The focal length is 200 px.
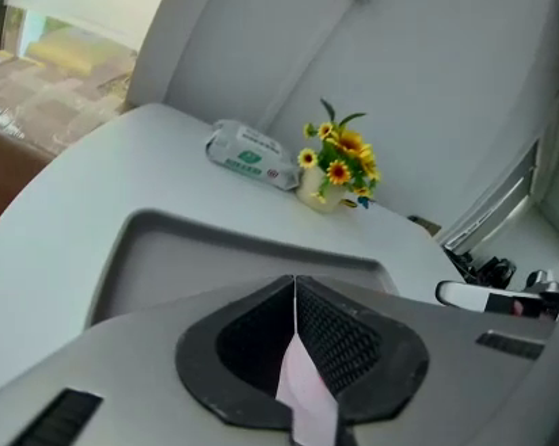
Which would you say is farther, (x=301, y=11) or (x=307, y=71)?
(x=307, y=71)

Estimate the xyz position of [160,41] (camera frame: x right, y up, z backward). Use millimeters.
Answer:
(-268, 376, -300)

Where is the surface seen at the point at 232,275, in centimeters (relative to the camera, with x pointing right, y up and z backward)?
(-4.9, -5.6, -21.5)

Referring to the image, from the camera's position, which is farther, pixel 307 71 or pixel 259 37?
pixel 307 71

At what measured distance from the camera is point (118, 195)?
19.9 cm

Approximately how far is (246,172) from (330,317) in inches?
12.55

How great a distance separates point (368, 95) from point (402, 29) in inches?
8.88

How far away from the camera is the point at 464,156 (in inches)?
33.06

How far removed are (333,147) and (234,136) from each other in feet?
0.583

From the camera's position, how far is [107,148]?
0.735 feet

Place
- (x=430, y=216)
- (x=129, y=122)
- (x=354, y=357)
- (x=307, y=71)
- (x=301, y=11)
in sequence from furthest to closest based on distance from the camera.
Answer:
1. (x=430, y=216)
2. (x=307, y=71)
3. (x=301, y=11)
4. (x=129, y=122)
5. (x=354, y=357)

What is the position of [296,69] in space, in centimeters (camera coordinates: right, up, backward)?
(4.0, 38.2, -42.1)

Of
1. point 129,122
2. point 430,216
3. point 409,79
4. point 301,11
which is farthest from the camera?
point 430,216

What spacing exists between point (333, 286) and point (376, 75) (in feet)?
2.072

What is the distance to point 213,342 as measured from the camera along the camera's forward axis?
56 millimetres

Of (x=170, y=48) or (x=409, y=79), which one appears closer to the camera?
(x=170, y=48)

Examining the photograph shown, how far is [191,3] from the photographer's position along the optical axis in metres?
0.254

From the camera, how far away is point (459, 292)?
16.4 centimetres

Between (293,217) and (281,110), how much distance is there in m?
0.325

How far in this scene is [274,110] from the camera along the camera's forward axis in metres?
0.494

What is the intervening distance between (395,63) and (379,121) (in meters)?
0.197

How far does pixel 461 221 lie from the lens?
1.484 meters

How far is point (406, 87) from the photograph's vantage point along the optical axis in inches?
19.57
